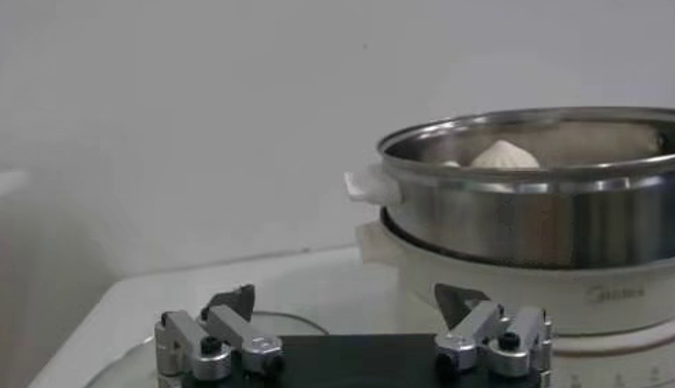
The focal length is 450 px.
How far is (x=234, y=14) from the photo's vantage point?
0.652 m

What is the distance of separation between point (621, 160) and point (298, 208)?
45.2cm

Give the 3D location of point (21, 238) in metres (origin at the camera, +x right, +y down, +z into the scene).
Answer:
(-0.511, 0.072, 0.701)

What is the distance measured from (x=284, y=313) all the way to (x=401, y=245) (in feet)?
0.793

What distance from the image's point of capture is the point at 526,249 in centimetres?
32.0

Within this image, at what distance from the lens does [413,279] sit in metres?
0.393

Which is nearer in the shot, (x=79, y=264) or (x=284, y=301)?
(x=284, y=301)

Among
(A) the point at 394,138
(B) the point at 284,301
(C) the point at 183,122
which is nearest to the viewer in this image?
(A) the point at 394,138

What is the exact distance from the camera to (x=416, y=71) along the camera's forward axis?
0.709 metres

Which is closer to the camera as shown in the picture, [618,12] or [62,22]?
[62,22]

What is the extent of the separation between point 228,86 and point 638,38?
659 millimetres

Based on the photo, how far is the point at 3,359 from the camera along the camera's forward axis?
0.752 metres

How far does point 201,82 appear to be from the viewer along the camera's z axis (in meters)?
0.672

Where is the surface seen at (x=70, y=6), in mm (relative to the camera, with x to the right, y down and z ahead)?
(-381, -267, 620)

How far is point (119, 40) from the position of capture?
2.103 feet

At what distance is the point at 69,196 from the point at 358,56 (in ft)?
1.657

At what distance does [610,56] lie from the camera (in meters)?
0.741

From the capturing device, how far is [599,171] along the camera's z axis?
29.6 cm

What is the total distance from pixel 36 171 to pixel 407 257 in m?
0.607

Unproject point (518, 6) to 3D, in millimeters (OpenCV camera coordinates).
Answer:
(279, -290, 702)

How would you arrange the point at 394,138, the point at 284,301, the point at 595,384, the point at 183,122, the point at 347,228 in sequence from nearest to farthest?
the point at 595,384 → the point at 394,138 → the point at 284,301 → the point at 183,122 → the point at 347,228

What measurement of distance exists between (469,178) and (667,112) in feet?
0.889

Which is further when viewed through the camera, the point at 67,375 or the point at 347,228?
the point at 347,228
